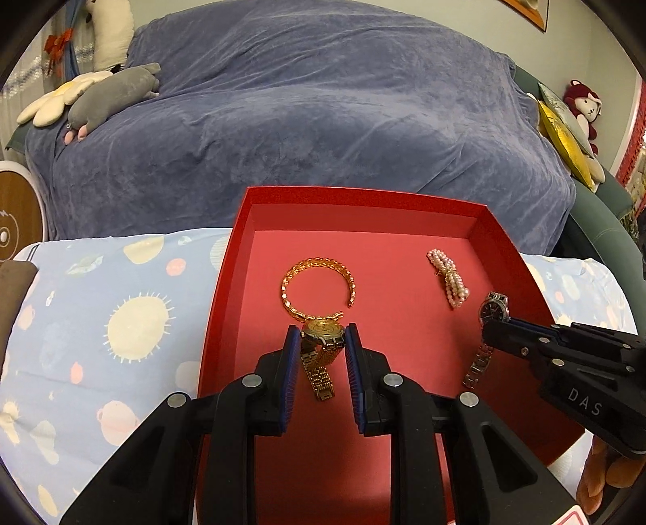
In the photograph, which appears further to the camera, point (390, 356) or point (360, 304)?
point (360, 304)

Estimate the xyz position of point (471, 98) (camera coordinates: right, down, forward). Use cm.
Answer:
(62.9, -74.1, 74.0)

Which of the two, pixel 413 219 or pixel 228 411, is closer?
pixel 228 411

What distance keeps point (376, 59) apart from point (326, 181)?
0.62 meters

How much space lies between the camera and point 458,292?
0.19 metres

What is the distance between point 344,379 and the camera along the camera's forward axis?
0.15 meters

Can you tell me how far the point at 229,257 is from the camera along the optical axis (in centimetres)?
15.1

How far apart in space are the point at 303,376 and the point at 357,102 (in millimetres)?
696

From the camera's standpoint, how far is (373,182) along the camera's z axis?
0.60 m

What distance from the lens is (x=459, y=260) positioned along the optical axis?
23.0cm

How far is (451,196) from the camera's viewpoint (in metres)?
0.63

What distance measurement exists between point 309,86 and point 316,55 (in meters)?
0.18

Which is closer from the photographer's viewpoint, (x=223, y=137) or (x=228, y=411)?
(x=228, y=411)

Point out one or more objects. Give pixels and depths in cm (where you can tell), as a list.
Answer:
- blue-grey throw (323, 113): 52.8 cm
- open gold bangle (319, 289)
- red tray (226, 291): 14.5 cm

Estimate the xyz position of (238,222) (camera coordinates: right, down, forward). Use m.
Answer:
(-0.062, -0.035, 0.171)

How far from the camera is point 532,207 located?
2.132ft

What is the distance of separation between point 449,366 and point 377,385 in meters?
0.12

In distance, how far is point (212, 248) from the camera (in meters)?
0.21
